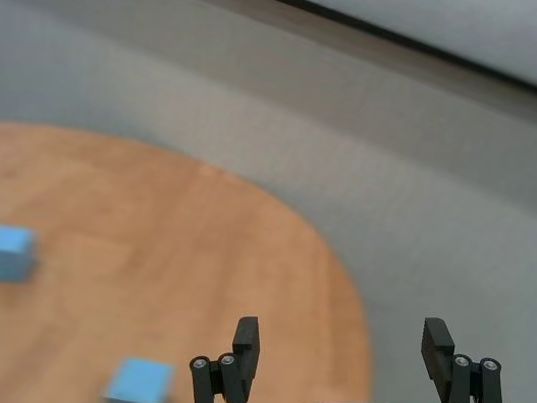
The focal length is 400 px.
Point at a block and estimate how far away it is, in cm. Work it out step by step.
Position in the image: (139, 388)
Edges: (107, 388), (165, 402)
Span in the image = √((165 - 107)² + (402 - 388)²) = 60 px
Physical span ≈ 3.5 cm
Distance from the camera = focal length × physical span / span in the image = 400 × 3.5 / 60 = 23.3 cm
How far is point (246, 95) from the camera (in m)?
0.54
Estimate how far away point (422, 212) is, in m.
0.54
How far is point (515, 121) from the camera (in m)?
0.47
